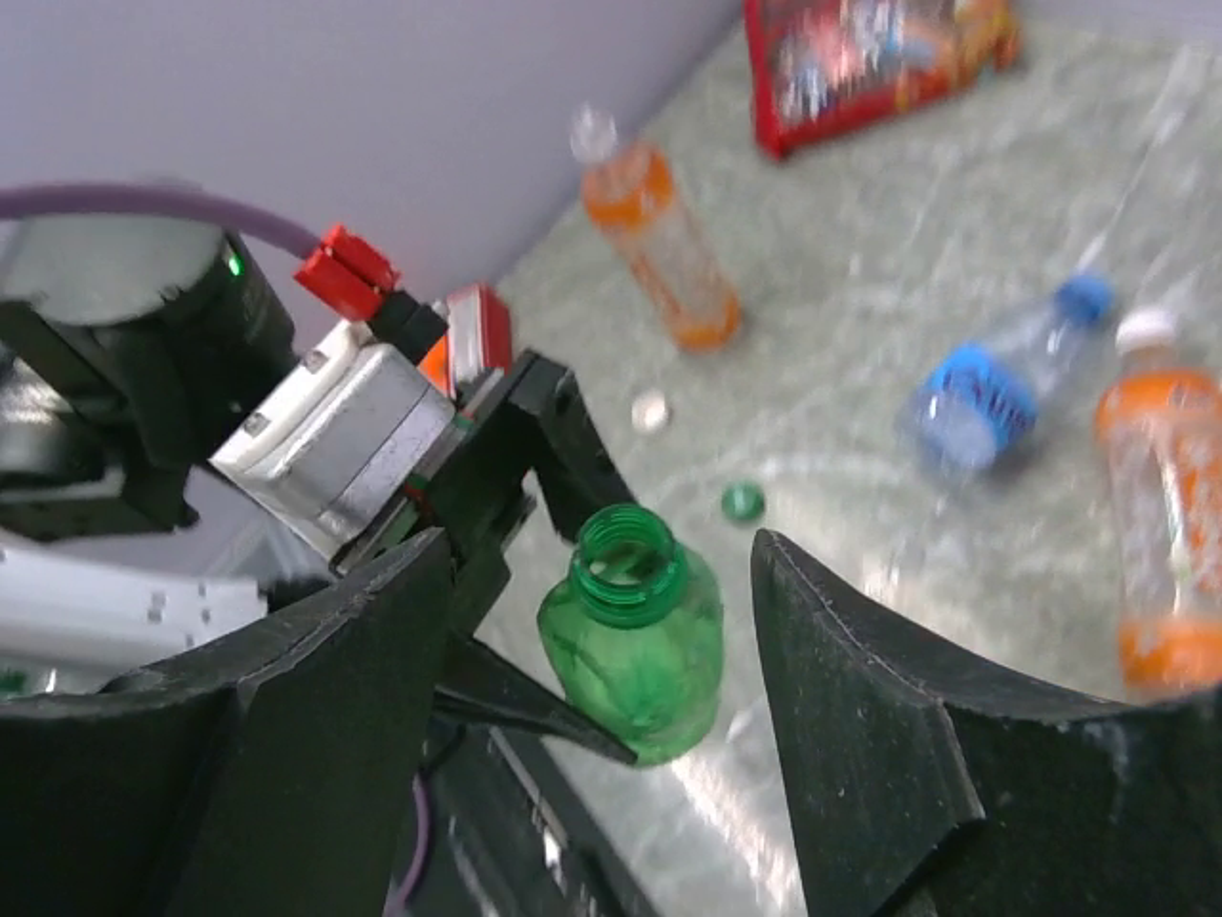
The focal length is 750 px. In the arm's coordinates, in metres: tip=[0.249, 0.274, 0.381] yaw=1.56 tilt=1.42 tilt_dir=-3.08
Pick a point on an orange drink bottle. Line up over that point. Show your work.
Orange drink bottle: pixel (1159, 415)
Where the gripper would land: (913, 770)
Gap right in the image ≈ 0.164 m
Gap up in the image ≈ 0.157 m
Image right, in the arm's axes = (cos(yaw), sin(yaw)) = (cos(1.56), sin(1.56)) = (0.011, 1.000)
Image up, in the arm's axes = (-sin(yaw), cos(yaw)) = (-1.000, 0.011)
Move = gap right · image right + gap up · image up = 0.164 · (0.011, 1.000) + 0.157 · (-1.000, 0.011) = (-0.155, 0.166) m
Goal = tip + move = (0.249, 0.274) + (-0.155, 0.166) = (0.094, 0.440) m
Length of the move = √((-0.155)² + 0.166²) = 0.227 m
Lined up before moving (within 0.02 m)? 0.227 ≥ 0.02, so no
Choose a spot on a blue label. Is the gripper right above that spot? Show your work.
Blue label: pixel (969, 373)
Where the gripper would land: (913, 770)
Gap right in the image ≈ 0.081 m
Gap up in the image ≈ 0.205 m
Image right, in the arm's axes = (cos(yaw), sin(yaw)) = (cos(1.56), sin(1.56)) = (0.011, 1.000)
Image up, in the arm's axes = (-sin(yaw), cos(yaw)) = (-1.000, 0.011)
Move = gap right · image right + gap up · image up = 0.081 · (0.011, 1.000) + 0.205 · (-1.000, 0.011) = (-0.204, 0.083) m
Goal = tip + move = (0.249, 0.274) + (-0.204, 0.083) = (0.045, 0.357) m
Length of the move = √((-0.204)² + 0.083²) = 0.220 m
Lined up (within 0.02 m)? 0.220 ≥ 0.02, so no
